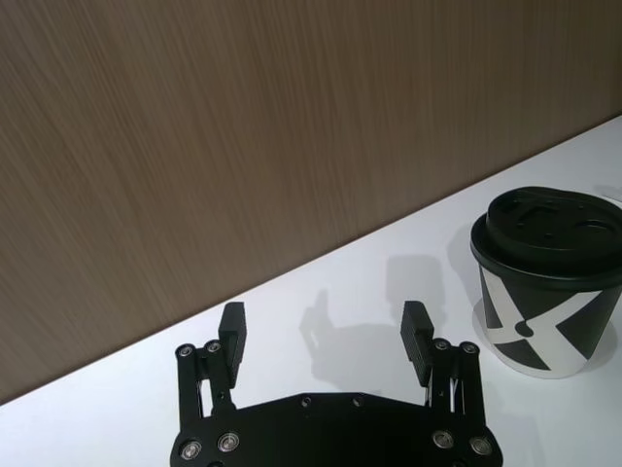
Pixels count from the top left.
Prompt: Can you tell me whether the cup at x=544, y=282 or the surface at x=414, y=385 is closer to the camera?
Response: The cup at x=544, y=282

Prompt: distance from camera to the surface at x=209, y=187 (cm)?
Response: Roughly 35.4 cm

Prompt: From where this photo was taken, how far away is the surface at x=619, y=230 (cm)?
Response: Roughly 20.2 cm

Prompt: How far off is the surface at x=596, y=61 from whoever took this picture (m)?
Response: Roughly 0.532 m

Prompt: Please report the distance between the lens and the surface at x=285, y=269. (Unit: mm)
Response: Roughly 429 mm

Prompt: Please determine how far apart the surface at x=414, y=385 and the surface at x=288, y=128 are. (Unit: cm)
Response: Roughly 24.9 cm

